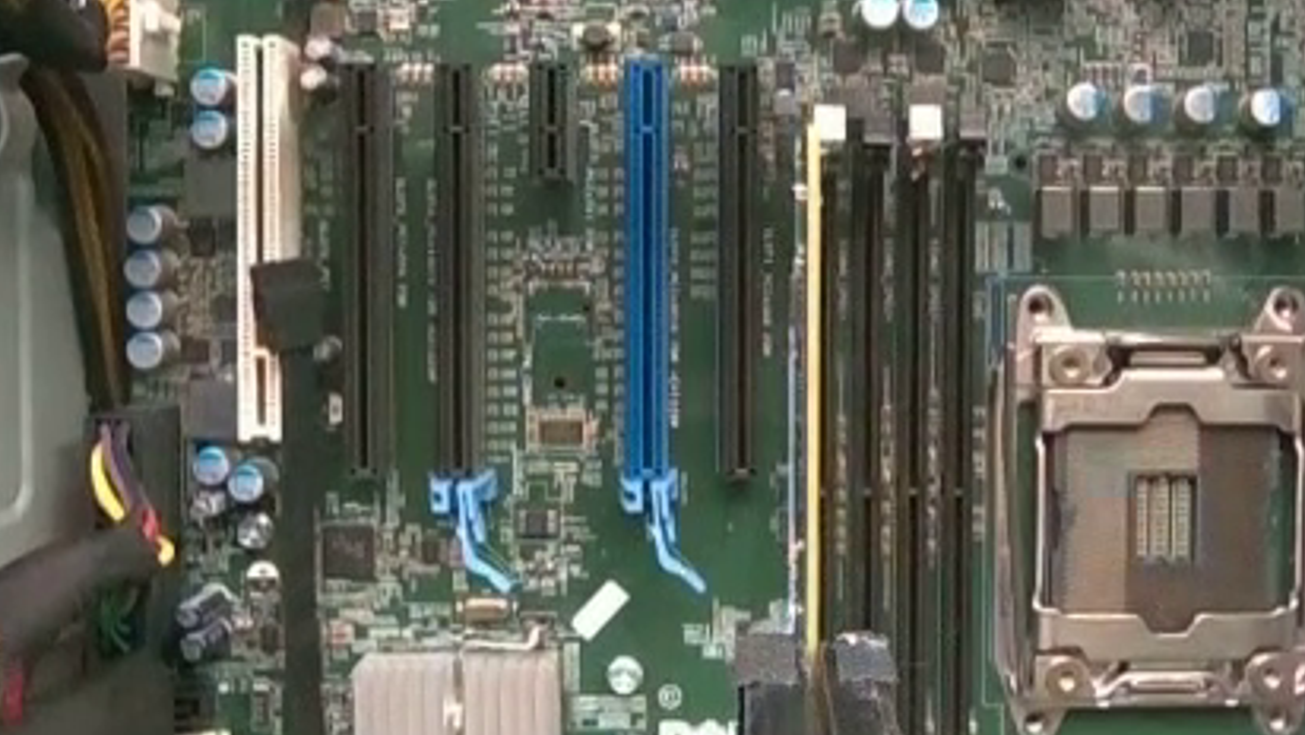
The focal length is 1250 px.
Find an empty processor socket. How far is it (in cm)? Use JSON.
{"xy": [1164, 514], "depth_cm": 27.9}
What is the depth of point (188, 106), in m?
0.274
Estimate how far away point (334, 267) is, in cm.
27.6
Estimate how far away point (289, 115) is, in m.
0.268
